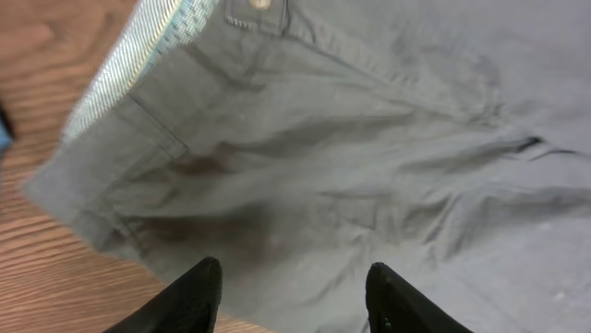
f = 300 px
In the gripper's forward direction, the gap from the tips to the grey cloth @ <323, 146> measures 14.3cm.
Compared with the jaws, the grey cloth @ <323, 146> is off to the right.
